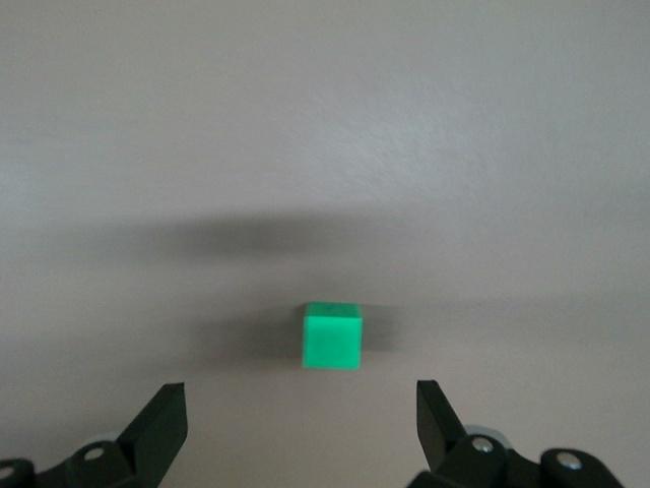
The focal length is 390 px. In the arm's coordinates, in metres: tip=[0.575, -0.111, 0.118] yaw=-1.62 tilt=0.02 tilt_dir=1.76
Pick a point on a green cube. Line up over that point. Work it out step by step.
Green cube: at (332, 324)
Going straight down, the gripper lands at: (312, 324)
Offset right in the picture ~ 0.013 m
Offset up in the picture ~ 0.000 m
Picture right, in the arm's axes = (cos(yaw), sin(yaw)) = (cos(-1.62), sin(-1.62)) = (-0.049, -0.999)
Picture up, in the arm's axes = (-sin(yaw), cos(yaw)) = (0.999, -0.049)
Move = offset right * picture right + offset up * picture up = 0.013 * (-0.049, -0.999) + 0.000 * (0.999, -0.049) = (-0.001, -0.013) m
Goal = tip + move = (0.575, -0.111) + (-0.001, -0.013) = (0.574, -0.124) m
Distance to move = sqrt((-0.001)**2 + (-0.013)**2) = 0.013 m
Already lined up (within 0.02 m)? 0.013 < 0.02, so yes
